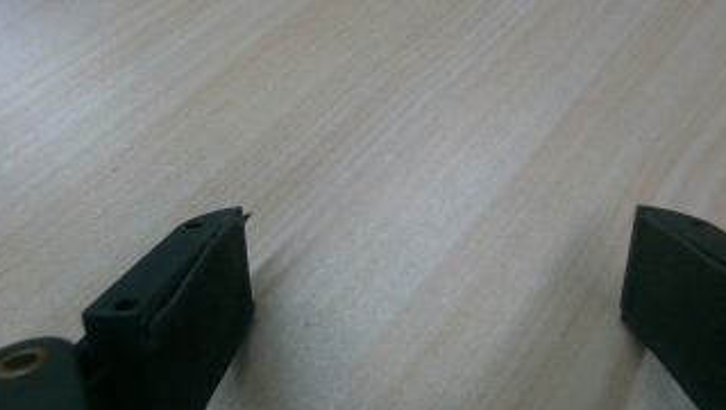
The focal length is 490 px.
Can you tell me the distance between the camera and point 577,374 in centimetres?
9.8

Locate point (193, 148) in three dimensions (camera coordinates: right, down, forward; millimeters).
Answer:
(-43, -15, 130)

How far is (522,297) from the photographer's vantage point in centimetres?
10.6

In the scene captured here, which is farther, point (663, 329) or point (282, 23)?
point (282, 23)

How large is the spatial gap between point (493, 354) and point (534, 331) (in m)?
0.010

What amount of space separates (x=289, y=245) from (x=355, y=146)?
0.103 feet

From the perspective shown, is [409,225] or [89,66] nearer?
[409,225]

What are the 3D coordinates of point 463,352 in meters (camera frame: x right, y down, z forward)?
(0.021, 0.031, 0.102)

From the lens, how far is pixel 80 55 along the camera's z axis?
148 millimetres

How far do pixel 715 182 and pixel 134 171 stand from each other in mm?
146

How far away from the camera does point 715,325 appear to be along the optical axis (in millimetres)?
65

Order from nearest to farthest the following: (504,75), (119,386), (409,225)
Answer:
(119,386), (409,225), (504,75)

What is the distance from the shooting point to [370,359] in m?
0.102

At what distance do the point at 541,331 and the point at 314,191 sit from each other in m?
0.061

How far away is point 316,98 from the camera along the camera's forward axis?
13.6 cm

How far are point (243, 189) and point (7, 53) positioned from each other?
8.9 cm

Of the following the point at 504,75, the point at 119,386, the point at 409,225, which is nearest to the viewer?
the point at 119,386

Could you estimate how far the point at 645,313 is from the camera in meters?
0.082

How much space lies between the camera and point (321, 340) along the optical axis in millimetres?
105

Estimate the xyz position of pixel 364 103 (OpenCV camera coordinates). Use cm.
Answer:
(0.1, -2.8, 13.5)

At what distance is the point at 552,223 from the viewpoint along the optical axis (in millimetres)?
114

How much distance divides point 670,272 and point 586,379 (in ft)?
0.115
